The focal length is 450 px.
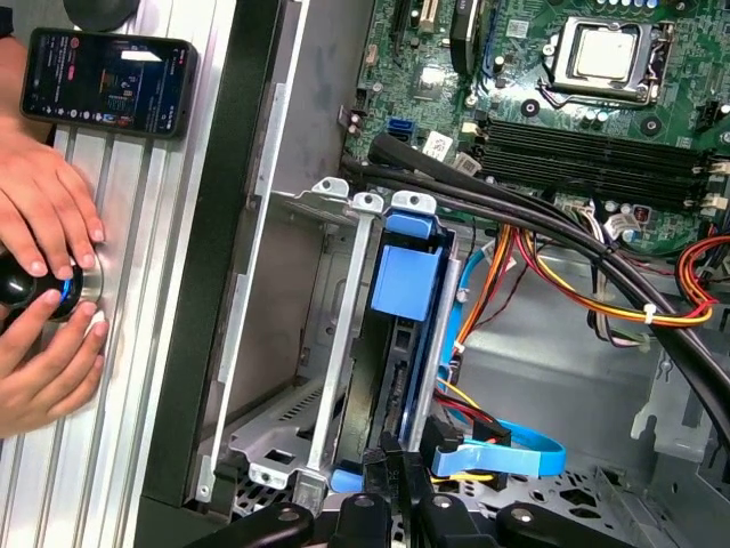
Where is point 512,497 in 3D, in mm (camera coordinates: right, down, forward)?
(81, 120, 247)

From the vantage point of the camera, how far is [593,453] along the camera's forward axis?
1.016 ft

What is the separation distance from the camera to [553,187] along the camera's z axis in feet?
0.91

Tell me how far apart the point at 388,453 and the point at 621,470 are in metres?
0.24

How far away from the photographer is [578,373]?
0.31 meters

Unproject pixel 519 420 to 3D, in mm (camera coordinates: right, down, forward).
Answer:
(109, 100, 319)

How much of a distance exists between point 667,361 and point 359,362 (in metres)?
0.18

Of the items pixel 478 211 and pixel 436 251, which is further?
pixel 478 211

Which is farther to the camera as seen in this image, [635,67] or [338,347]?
[635,67]

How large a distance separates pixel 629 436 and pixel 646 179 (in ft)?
0.56

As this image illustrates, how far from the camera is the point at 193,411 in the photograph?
0.584 feet

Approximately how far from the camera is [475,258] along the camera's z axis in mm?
260

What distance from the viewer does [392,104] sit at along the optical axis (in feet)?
1.04

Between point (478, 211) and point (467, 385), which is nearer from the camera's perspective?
point (478, 211)

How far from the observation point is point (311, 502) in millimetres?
185

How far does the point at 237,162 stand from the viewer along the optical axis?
0.17 meters

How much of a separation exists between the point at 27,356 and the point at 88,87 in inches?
9.24
